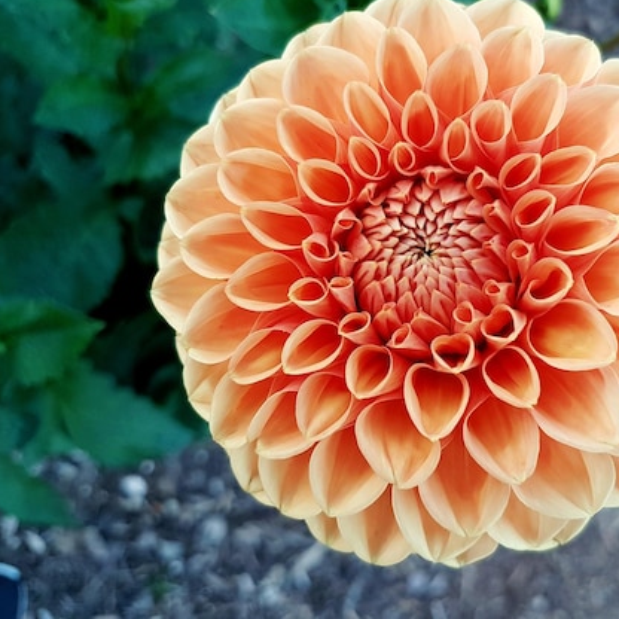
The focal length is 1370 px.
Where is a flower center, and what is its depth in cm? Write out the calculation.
Pixel: (424, 259)
Opposite edges: (420, 340), (430, 182)
Size in pixels = √((430 − 420)² + (340 − 182)²) = 158 px
Physical size ≈ 3.0 cm
Distance = focal length × physical size ÷ size in pixels = 1370 × 3.0 ÷ 158 = 26.0 cm
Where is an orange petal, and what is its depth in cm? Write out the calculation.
Pixel: (567, 482)
Opposite edges: (514, 488), (613, 476)
Size in pixels = √((613 − 514)² + (488 − 476)²) = 100 px
Physical size ≈ 1.9 cm
Distance = focal length × physical size ÷ size in pixels = 1370 × 1.9 ÷ 100 = 26.0 cm
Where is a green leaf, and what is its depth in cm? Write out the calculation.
Pixel: (116, 420)
Opposite edges: (57, 387), (177, 450)
Size in pixels = √((177 − 57)² + (450 − 387)²) = 136 px
Physical size ≈ 3.4 cm
Distance = focal length × physical size ÷ size in pixels = 1370 × 3.4 ÷ 136 = 34.2 cm
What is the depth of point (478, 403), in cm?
25.5
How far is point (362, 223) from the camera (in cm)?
26.3
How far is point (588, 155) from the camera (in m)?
0.25
